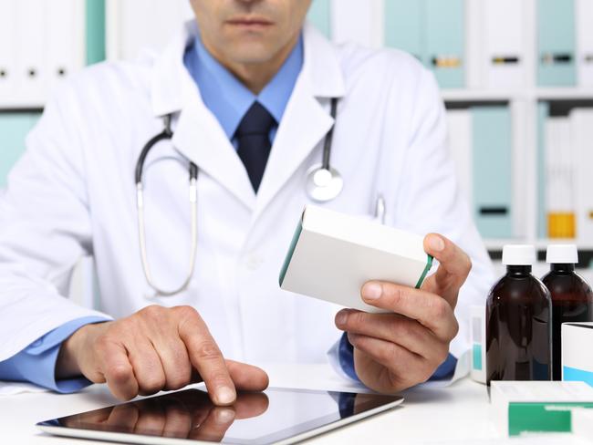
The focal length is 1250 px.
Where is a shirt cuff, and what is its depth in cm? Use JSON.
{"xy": [351, 372], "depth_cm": 143.5}
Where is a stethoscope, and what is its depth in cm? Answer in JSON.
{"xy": [315, 189], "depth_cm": 175.5}
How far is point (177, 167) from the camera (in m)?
1.76
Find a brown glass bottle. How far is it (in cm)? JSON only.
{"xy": [517, 328], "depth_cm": 128.3}
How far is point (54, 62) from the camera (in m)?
2.42
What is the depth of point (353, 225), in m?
1.21
